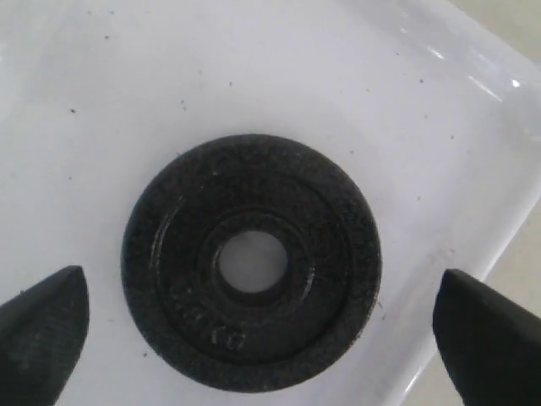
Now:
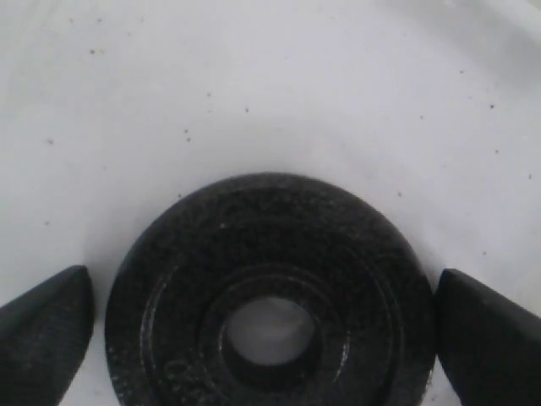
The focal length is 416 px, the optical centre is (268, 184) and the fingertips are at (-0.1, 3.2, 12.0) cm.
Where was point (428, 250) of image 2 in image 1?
[374, 196]
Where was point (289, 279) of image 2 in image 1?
[267, 216]
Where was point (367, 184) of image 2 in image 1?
[327, 144]
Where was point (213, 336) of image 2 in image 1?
[208, 261]
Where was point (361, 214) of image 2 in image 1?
[321, 163]
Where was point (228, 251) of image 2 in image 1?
[219, 195]
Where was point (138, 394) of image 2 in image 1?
[148, 311]
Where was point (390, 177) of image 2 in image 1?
[344, 139]
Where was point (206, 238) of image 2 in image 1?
[201, 185]
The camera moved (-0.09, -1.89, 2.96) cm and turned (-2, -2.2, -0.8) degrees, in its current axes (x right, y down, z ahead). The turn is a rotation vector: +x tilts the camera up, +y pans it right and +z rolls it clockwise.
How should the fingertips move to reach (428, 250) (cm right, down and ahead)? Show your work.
In image 1: (374, 196)
Lens distortion: small
Corrected for the turn = (374, 196) rotated by (2, 2.2, 0.8) degrees = (391, 183)
Shift in y = 183 - 250 = -67 px
Pixels from centre = 183 - 184 = -1 px
Depth = (focal length * move down - pixels from centre * move ahead) / shift = (416 * (-1.89) - (-1) * 2.96) / (-67) = (-786.24 - (-2.96)) / (-67) = -783.28 / (-67) = 11.7 cm
Right of the camera = (x - centre x) * depth / focal length = (428 - 268) * 11.7 / 416 = 4.5 cm
Down from the camera = (y - centre y) * depth / focal length = (250 - 184) * 11.7 / 416 = 1.9 cm
Offset = (right, down, depth) - fingertips = (4.5, 1.9, 11.7) - (-0.1, 3.2, 12.0) = (4.6, -1.3, -0.3) cm
Is that point where the fingertips would close? maybe
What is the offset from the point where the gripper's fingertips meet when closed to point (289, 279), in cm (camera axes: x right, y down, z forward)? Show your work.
In image 1: (267, 216)
Lens distortion: small
Corrected for the turn = (267, 216) rotated by (2, 2.2, 0.8) degrees = (283, 202)
Shift in y = 202 - 279 = -77 px
Pixels from centre = 202 - 184 = 18 px
Depth = (focal length * move down - pixels from centre * move ahead) / shift = (416 * (-1.89) - 18 * 2.96) / (-77) = (-786.24 - 53.28) / (-77) = -839.52 / (-77) = 10.9 cm
Right of the camera = (x - centre x) * depth / focal length = (289 - 268) * 10.9 / 416 = 0.6 cm
Down from the camera = (y - centre y) * depth / focal length = (279 - 184) * 10.9 / 416 = 2.5 cm
Offset = (right, down, depth) - fingertips = (0.6, 2.5, 10.9) - (-0.1, 3.2, 12.0) = (0.7, -0.7, -1.1) cm
Is that point where the fingertips would close? maybe
